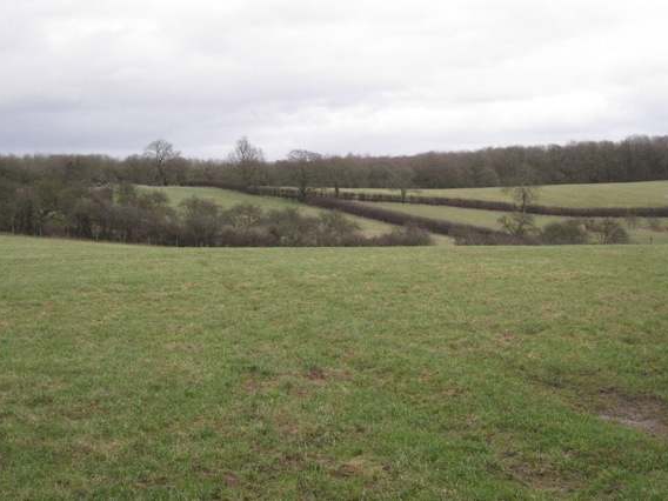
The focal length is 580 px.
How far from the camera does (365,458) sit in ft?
29.3

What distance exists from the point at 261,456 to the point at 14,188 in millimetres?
75381

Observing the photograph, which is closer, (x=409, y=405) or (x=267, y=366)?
(x=409, y=405)

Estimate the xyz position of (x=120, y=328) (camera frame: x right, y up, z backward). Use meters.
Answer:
(-6.07, -2.22, -16.40)

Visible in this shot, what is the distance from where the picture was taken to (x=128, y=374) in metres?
12.6

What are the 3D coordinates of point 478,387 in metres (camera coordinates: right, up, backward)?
(3.02, -2.88, -12.10)

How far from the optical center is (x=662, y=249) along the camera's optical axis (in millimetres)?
31808

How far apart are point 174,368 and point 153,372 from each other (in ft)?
1.54

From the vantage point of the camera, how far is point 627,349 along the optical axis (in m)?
14.5

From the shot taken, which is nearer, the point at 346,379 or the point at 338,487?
the point at 338,487

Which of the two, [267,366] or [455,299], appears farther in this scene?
[455,299]

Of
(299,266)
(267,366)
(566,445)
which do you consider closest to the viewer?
(566,445)

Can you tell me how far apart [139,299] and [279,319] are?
5575mm

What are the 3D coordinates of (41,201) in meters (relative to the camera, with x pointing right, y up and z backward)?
(-34.80, 5.80, -68.76)

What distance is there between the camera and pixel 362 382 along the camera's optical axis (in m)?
12.5

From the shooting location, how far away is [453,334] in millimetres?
15938

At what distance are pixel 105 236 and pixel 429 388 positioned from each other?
6325cm

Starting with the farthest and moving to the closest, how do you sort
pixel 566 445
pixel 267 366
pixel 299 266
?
1. pixel 299 266
2. pixel 267 366
3. pixel 566 445

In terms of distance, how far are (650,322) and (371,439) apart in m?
11.1

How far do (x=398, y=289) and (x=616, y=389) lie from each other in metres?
10.2

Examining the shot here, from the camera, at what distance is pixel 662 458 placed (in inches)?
357

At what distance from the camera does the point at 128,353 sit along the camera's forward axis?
46.5ft

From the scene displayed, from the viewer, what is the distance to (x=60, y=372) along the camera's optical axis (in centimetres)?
1275
